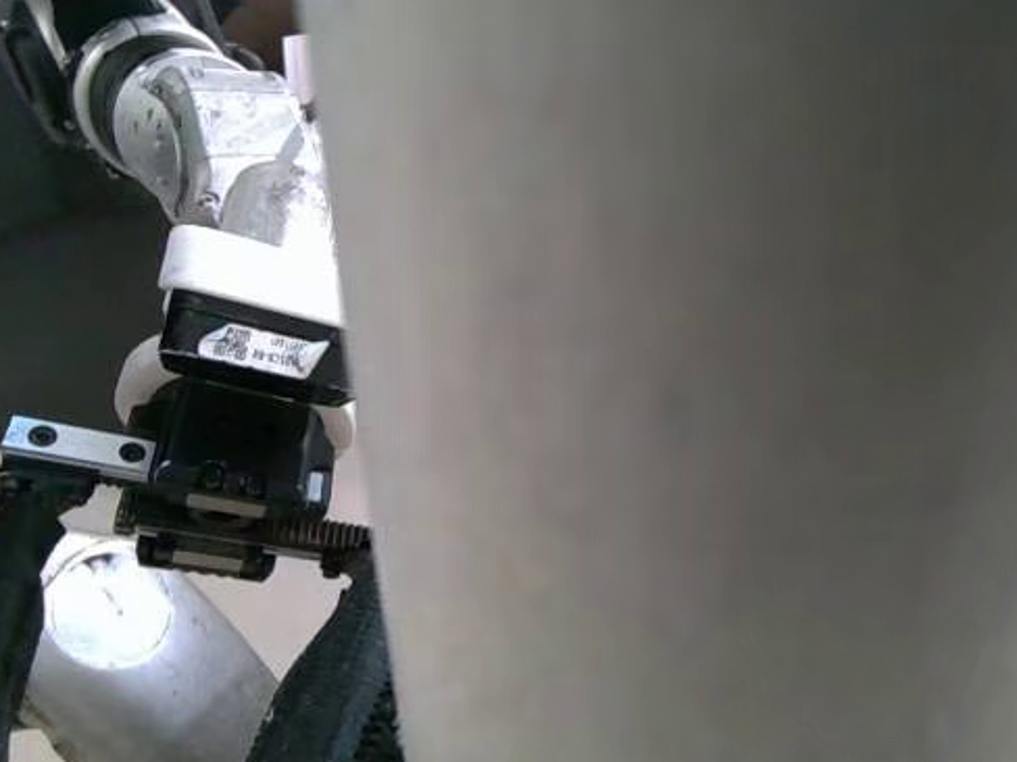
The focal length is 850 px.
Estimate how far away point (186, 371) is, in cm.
19.6
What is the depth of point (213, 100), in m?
0.270
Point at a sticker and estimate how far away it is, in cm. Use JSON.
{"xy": [236, 346], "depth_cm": 19.0}
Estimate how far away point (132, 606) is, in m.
0.298
